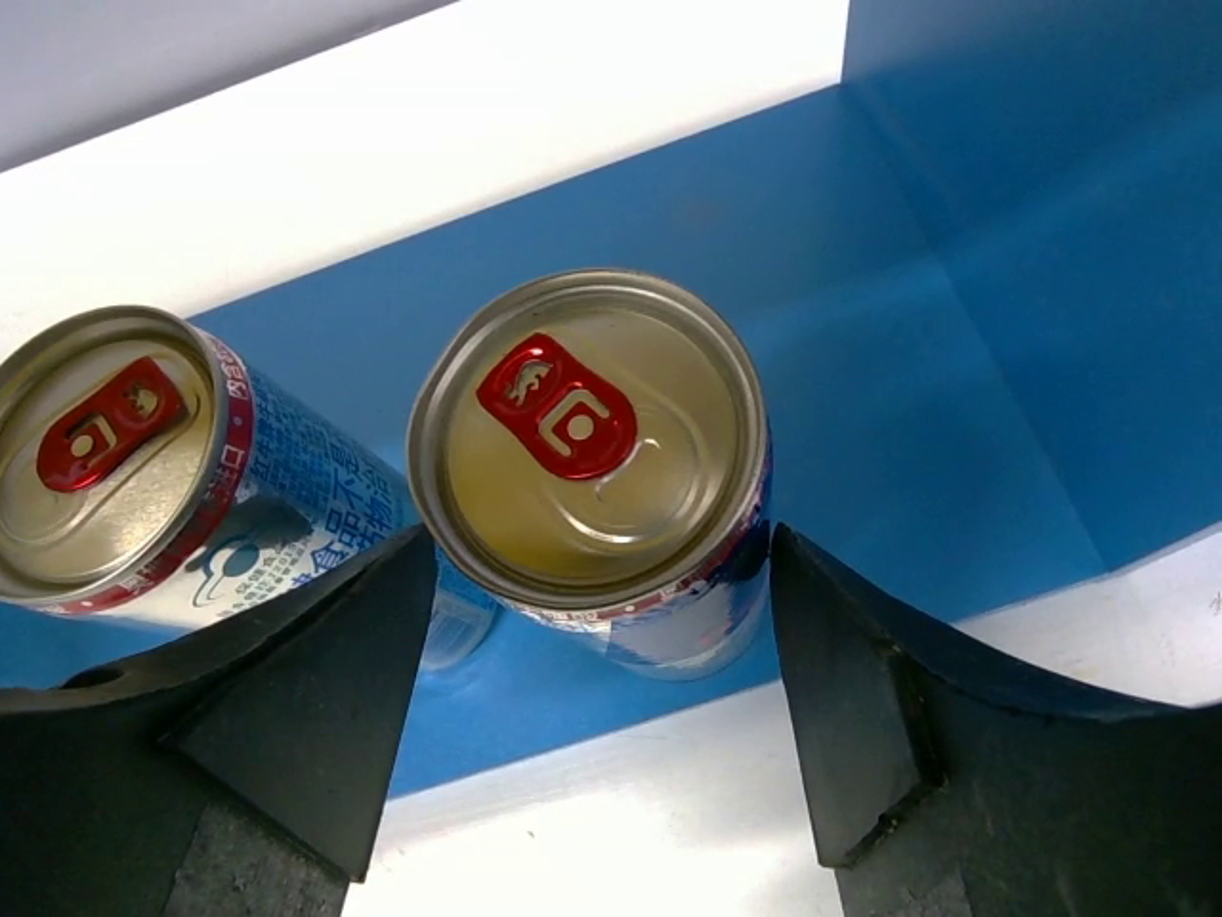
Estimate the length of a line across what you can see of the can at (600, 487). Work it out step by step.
Actual span ≈ 4.8 cm
Endpoints: (532, 618), (698, 300)
Apparent span = √((698 - 532)² + (618 - 300)²) = 359 px
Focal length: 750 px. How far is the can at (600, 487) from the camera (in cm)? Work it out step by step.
Distance = focal length × actual span / apparent span = 750 × 4.8 / 359 = 10.0 cm
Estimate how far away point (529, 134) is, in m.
0.30
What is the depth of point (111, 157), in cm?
34.1
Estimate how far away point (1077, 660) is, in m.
0.21
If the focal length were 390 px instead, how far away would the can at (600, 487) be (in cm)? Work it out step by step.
Distance = focal length × actual span / apparent span = 390 × 4.8 / 359 = 5.2 cm
